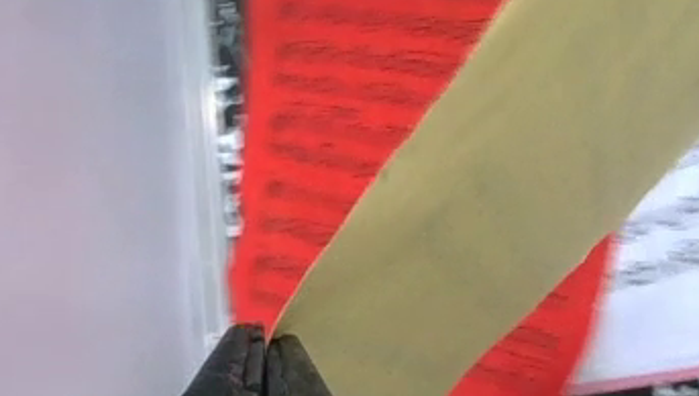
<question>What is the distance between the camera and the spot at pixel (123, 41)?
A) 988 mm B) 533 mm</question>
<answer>B)</answer>
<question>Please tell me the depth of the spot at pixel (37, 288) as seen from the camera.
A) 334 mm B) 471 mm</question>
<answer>B)</answer>
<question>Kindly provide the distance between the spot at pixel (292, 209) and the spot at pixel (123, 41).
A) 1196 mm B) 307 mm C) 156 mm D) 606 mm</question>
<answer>C)</answer>
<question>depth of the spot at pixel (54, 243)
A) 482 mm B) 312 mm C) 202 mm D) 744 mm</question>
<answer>A)</answer>
